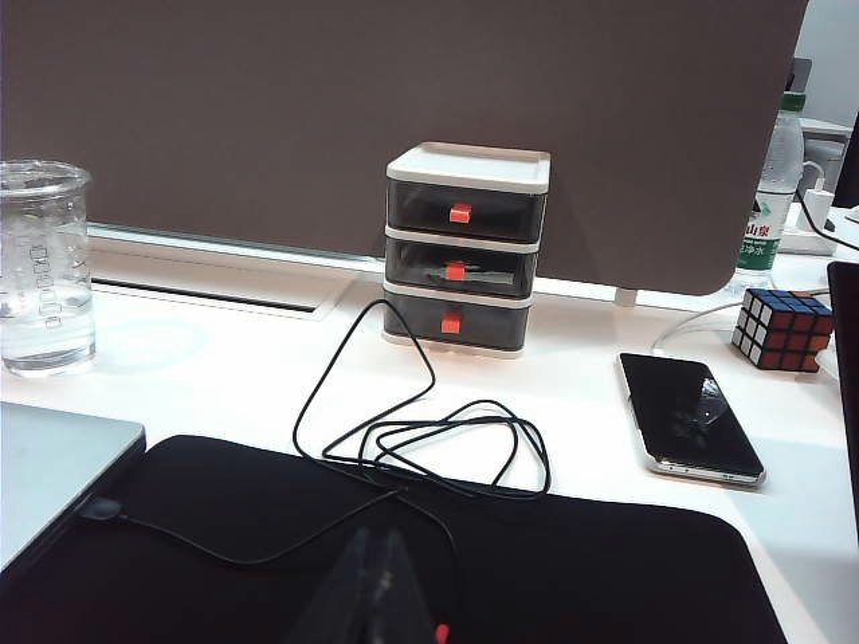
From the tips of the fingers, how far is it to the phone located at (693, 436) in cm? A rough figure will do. Roughly 38 centimetres
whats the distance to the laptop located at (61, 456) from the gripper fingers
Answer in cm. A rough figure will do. Roughly 33 centimetres
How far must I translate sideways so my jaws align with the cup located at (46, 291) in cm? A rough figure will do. 28 centimetres to the left
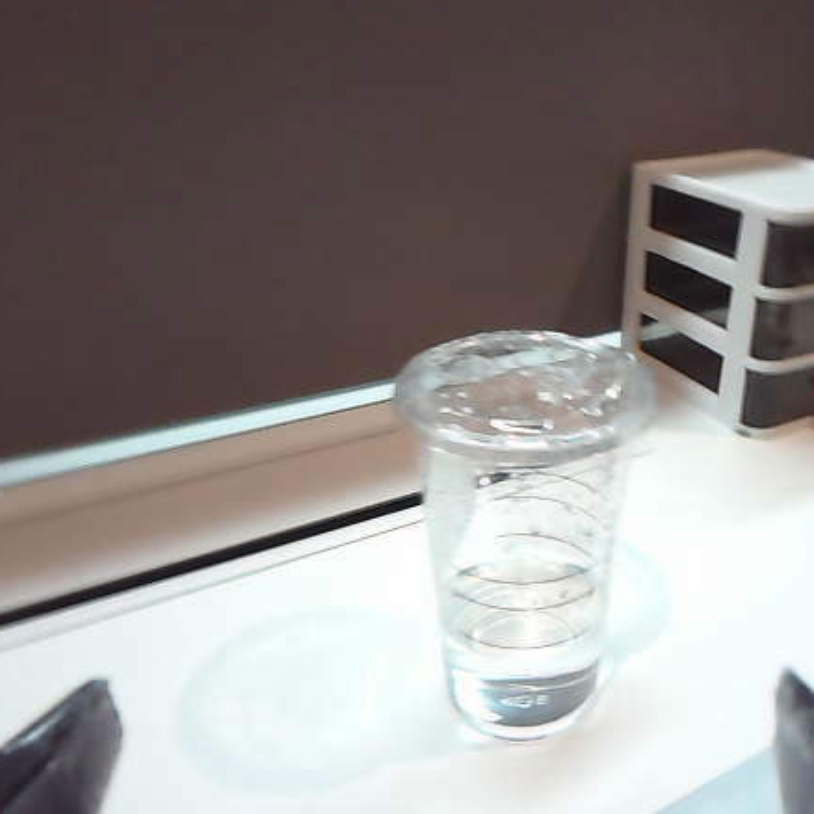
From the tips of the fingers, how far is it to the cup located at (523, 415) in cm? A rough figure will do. Roughly 19 centimetres
